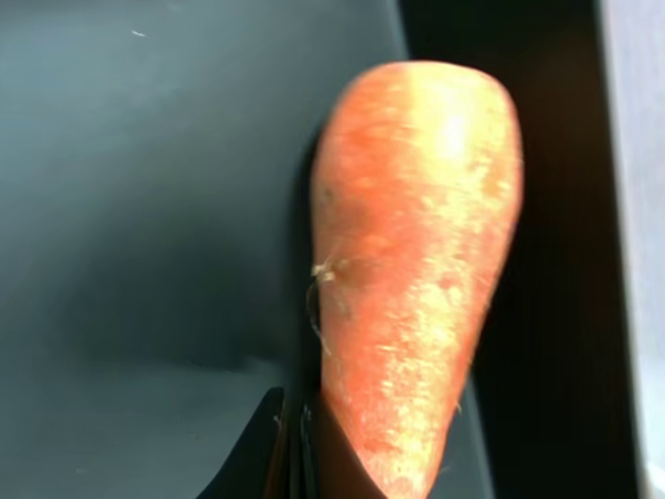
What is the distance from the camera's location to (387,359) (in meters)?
0.081

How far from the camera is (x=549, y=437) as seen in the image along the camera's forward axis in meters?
0.119

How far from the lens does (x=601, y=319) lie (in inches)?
3.72

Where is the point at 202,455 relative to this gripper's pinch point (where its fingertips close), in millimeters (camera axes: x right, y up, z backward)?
(-23, -16, -11)

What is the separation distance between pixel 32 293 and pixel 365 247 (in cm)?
6.8

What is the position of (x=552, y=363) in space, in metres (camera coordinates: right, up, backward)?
(0.051, -0.027, -0.109)

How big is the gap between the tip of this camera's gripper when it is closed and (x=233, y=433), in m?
0.024

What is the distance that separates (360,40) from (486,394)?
101 mm

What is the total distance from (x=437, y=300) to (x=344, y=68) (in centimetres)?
6.0

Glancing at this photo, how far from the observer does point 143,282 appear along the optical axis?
9.5cm

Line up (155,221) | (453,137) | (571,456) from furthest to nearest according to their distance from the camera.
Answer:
(571,456) > (155,221) > (453,137)

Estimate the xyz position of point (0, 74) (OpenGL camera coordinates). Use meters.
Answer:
(-0.062, 0.033, -0.079)

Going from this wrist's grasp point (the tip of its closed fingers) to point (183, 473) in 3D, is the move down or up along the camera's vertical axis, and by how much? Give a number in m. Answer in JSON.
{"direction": "down", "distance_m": 0.020}

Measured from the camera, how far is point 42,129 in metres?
0.083

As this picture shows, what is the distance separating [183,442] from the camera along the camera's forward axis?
10.4 cm

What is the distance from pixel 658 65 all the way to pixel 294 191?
0.127 m

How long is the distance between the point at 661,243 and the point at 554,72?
110 millimetres

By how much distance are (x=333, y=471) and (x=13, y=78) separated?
0.089 m

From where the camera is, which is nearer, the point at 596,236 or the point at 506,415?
the point at 596,236

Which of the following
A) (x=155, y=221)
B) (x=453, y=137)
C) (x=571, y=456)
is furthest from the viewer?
(x=571, y=456)

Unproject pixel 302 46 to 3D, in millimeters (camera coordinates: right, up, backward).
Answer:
(-7, 46, -101)

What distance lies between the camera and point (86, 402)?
94mm

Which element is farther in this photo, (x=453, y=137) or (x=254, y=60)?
(x=254, y=60)

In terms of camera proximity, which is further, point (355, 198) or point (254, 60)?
point (254, 60)

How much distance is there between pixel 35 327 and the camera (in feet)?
0.287

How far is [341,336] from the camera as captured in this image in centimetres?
8.2

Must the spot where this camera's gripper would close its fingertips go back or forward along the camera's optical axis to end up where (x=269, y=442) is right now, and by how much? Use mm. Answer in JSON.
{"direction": "back", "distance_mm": 27}
